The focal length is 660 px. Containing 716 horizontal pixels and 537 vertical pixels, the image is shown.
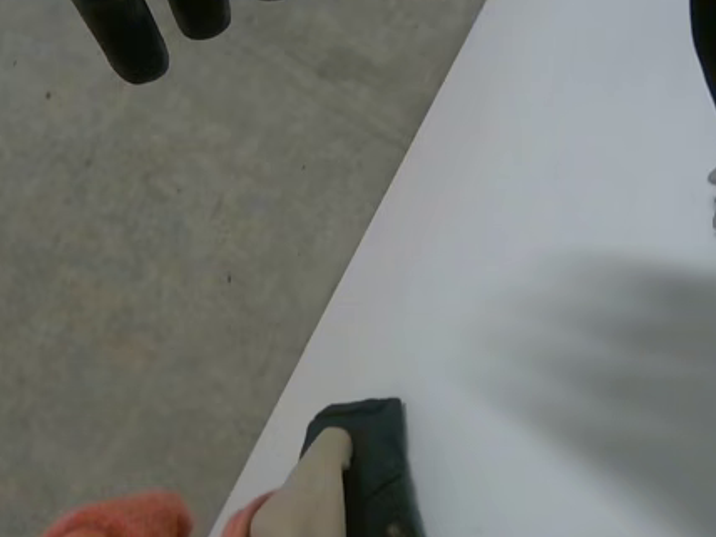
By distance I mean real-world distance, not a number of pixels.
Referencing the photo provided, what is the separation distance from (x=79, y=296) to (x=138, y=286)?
0.166 feet

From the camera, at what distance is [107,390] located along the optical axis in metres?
0.63

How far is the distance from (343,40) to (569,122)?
330 mm

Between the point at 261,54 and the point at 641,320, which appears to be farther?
the point at 261,54

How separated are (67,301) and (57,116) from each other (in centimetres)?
16.7

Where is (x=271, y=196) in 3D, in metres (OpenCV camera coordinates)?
(-0.084, -0.072, 0.651)

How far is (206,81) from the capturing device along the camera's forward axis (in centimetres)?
62.1

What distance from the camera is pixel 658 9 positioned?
0.36 meters

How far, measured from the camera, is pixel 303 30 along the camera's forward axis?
0.64 metres

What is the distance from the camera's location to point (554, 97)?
0.43 metres

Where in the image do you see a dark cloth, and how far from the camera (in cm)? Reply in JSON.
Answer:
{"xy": [377, 469], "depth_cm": 34.0}

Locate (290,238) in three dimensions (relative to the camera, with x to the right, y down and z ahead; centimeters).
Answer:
(-6.7, -3.1, 66.1)

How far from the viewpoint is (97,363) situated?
622 mm

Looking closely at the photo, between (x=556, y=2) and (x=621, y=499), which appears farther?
(x=556, y=2)

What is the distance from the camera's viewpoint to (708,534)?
7.99 inches

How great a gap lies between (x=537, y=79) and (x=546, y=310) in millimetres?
215

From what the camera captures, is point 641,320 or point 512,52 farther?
point 512,52

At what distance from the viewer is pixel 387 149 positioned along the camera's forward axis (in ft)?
2.23
